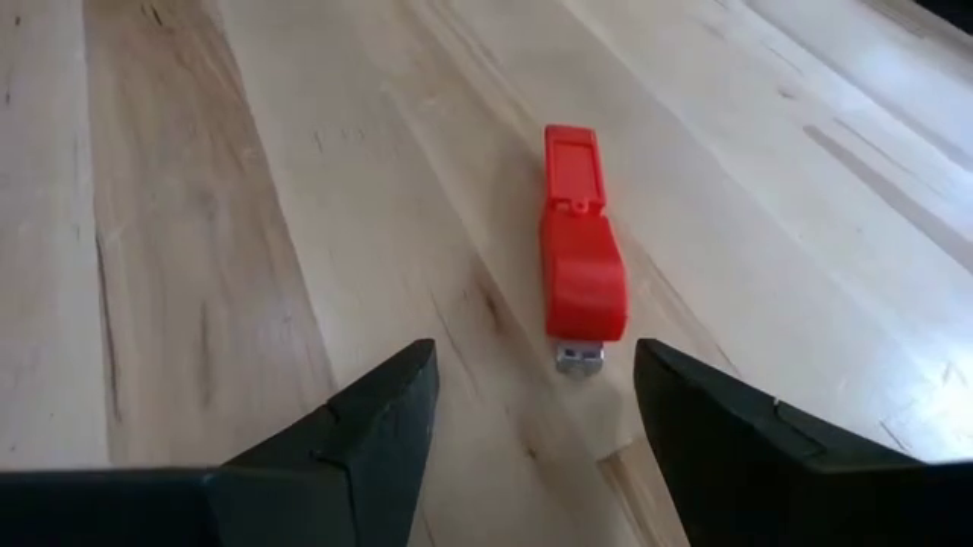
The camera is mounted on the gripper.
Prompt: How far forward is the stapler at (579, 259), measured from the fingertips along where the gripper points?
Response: 8 mm

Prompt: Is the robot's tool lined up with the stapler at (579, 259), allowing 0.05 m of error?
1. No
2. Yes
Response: 2

